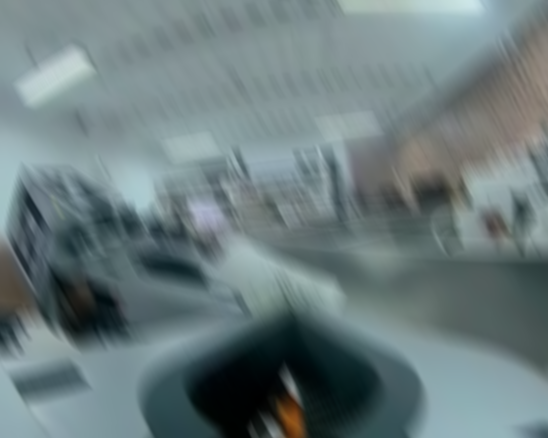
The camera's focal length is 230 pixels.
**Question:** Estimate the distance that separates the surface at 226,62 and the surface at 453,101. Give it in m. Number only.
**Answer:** 2.6

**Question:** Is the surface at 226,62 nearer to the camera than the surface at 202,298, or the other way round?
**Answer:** surface at 202,298

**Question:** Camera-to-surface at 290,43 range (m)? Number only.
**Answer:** 1.8

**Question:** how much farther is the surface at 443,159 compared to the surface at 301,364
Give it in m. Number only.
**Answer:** 2.2

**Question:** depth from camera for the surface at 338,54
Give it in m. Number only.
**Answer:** 2.0

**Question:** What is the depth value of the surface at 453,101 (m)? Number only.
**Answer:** 2.0

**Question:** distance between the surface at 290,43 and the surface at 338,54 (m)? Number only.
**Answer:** 0.5

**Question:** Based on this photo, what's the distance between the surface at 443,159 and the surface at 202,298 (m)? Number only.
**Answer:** 3.2

